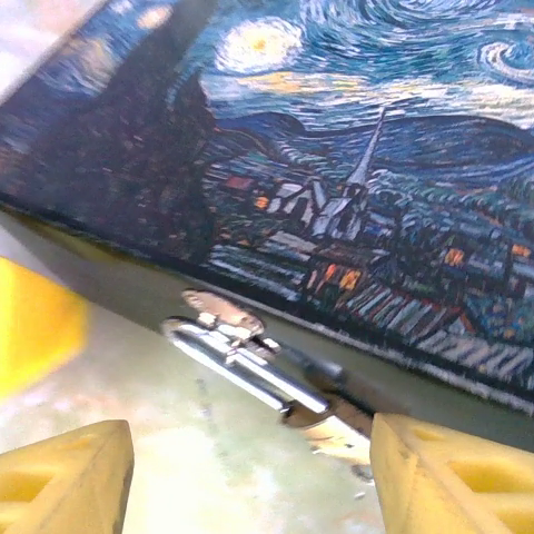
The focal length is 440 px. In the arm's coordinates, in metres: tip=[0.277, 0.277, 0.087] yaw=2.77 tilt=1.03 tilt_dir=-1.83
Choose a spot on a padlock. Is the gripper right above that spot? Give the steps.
Padlock: at (260, 369)
Spot straight below the gripper: (291, 483)
Gap right in the image ~ -0.002 m
Gap up in the image ~ 0.024 m
Image right, in the arm's axes = (cos(yaw), sin(yaw)) = (cos(2.77), sin(2.77)) = (-0.932, 0.363)
Image up, in the arm's axes = (-sin(yaw), cos(yaw)) = (-0.363, -0.932)
Move = gap right * image right + gap up * image up = -0.002 * (-0.932, 0.363) + 0.024 * (-0.363, -0.932) = (-0.007, -0.023) m
New position = tip + move = (0.277, 0.277) + (-0.007, -0.023) = (0.270, 0.254) m
Length of the move = sqrt((-0.007)**2 + (-0.023)**2) = 0.024 m
Lined up (within 0.02 m)? 0.024 >= 0.02, so no
